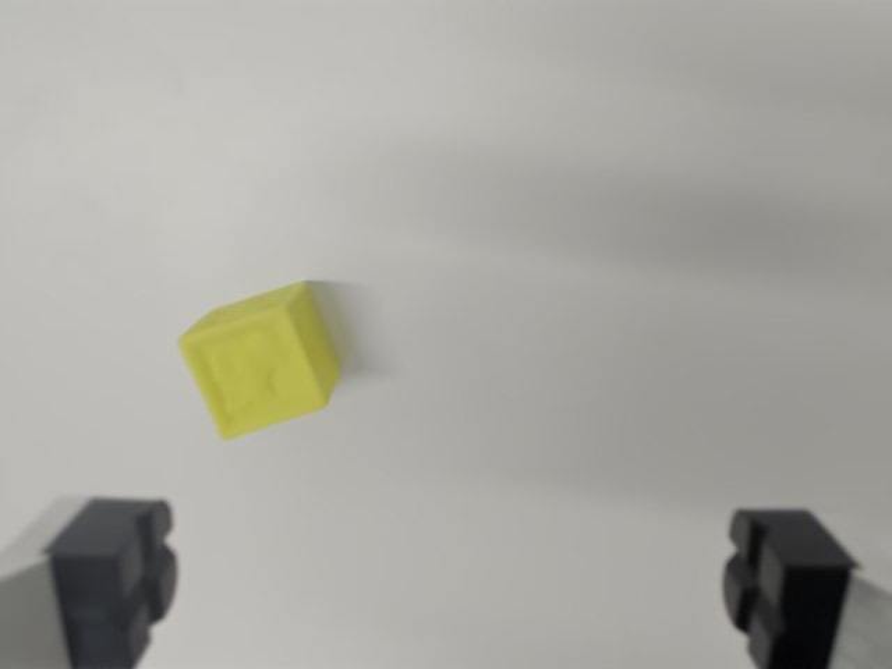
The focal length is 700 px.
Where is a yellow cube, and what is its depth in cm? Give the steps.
Location: (261, 358)
Edges: (196, 382), (330, 338)
Apparent size = sqrt((330 - 196)^2 + (382 - 338)^2) = 141 px
Real size: about 7.1 cm
Distance from the camera = focal length * real size / apparent size = 700 * 7.1 / 141 = 35.2 cm
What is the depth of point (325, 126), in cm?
35.1
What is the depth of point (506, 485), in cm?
40.6
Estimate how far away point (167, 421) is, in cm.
39.0
